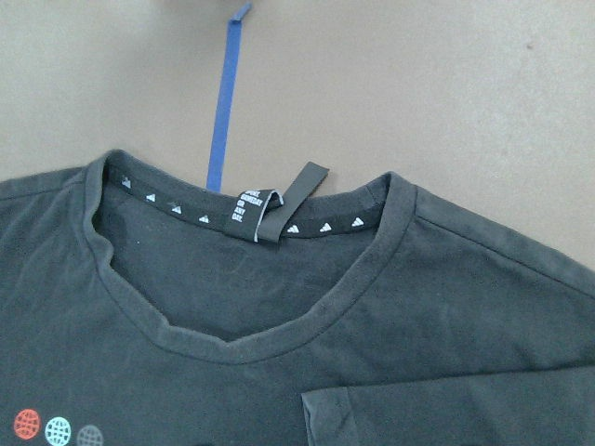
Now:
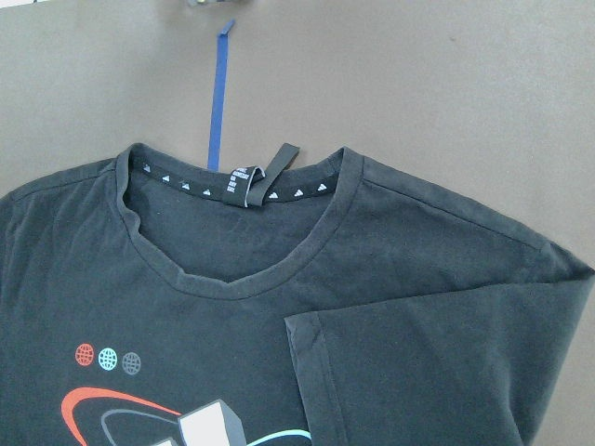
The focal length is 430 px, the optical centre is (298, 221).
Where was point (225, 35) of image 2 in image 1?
[238, 22]
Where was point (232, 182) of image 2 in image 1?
[240, 208]
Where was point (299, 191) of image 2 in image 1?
[327, 226]
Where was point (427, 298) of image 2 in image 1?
[496, 379]
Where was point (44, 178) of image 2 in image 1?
out of view
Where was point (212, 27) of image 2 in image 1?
[222, 11]
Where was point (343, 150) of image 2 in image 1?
[390, 176]
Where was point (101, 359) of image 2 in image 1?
[49, 431]
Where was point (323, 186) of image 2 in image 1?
[358, 220]
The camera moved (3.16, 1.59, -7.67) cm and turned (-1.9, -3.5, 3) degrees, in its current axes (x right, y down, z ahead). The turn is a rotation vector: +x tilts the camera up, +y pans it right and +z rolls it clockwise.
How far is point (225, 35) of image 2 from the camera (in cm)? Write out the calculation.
Match in image 1: (238, 22)
Lens distortion: small
Without the rotation = (238, 22) rotated by (1.9, 3.5, -3) degrees = (253, 9)
Shift in x = 253 - 225 = 28 px
Pixels from centre = 253 - 298 = -45 px
Depth = (focal length × move right - pixels from centre × move ahead) / shift = (430 × 3.16 - (-45) × (-7.67)) / 28 = (1358.8 - 345.15) / 28 = 1013.65 / 28 = 36.2 cm
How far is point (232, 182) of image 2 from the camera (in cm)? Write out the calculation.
Match in image 1: (240, 208)
Lens distortion: small
Without the rotation = (240, 208) rotated by (1.9, 3.5, -3) degrees = (266, 196)
Shift in x = 266 - 232 = 34 px
Pixels from centre = 266 - 298 = -32 px
Depth = (focal length × move right - pixels from centre × move ahead) / shift = (430 × 3.16 - (-32) × (-7.67)) / 34 = (1358.8 - 245.44) / 34 = 1113.36 / 34 = 32.7 cm
